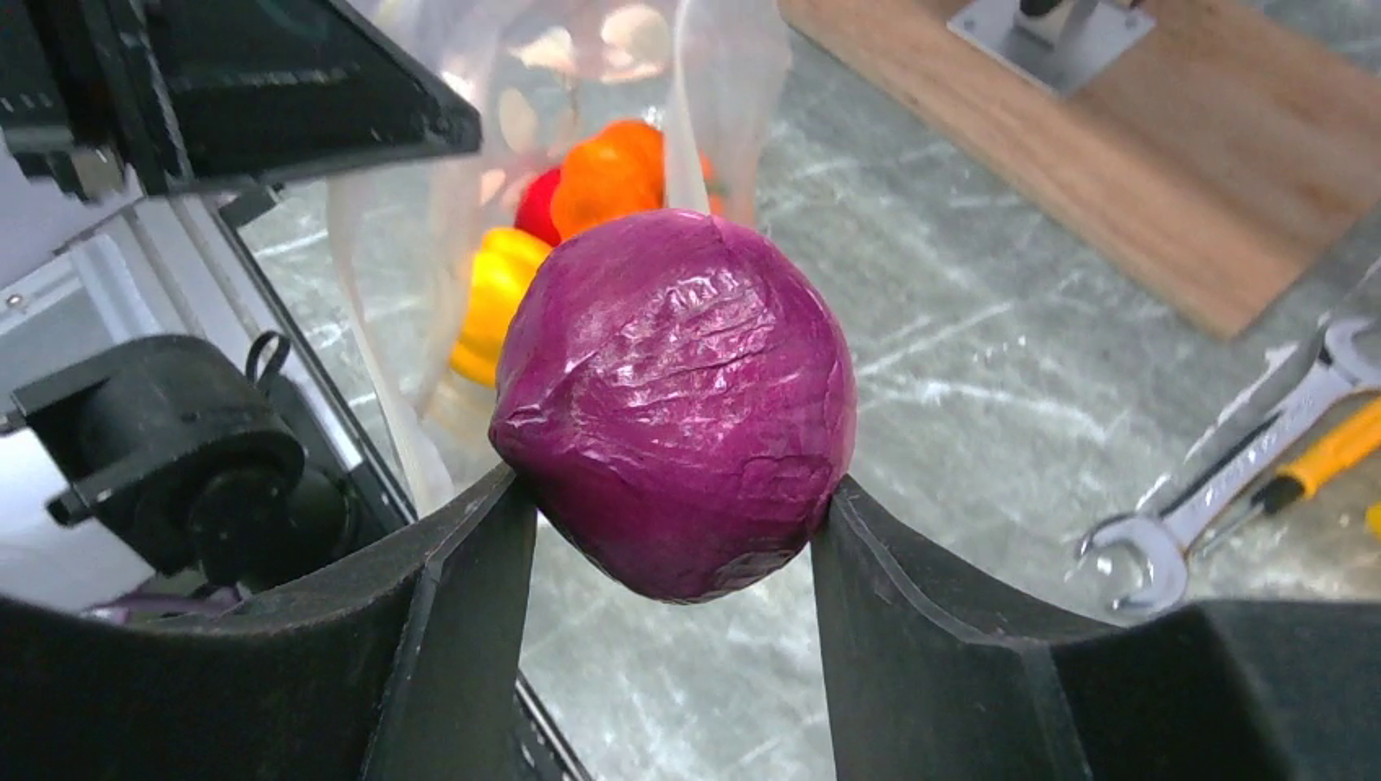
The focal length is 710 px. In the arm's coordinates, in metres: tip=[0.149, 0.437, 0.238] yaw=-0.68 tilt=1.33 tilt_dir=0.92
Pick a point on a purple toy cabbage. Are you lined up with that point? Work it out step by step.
Purple toy cabbage: at (676, 397)
Spot straight below the gripper: (676, 475)
Error right in the picture ≈ 0.006 m
Error up in the picture ≈ -0.001 m
Picture right, in the arm's axes = (cos(yaw), sin(yaw)) = (cos(-0.68), sin(-0.68)) = (0.778, -0.629)
Picture up, in the arm's axes = (-sin(yaw), cos(yaw)) = (0.629, 0.778)
Move = error right × picture right + error up × picture up = 0.006 × (0.778, -0.629) + (-0.001) × (0.629, 0.778) = (0.004, -0.005) m
Target = tip + move = (0.149, 0.437) + (0.004, -0.005) = (0.153, 0.432) m
Distance to move = √(0.004² + (-0.005)²) = 0.006 m
Lined up (within 0.02 m)? 0.006 < 0.02, so yes
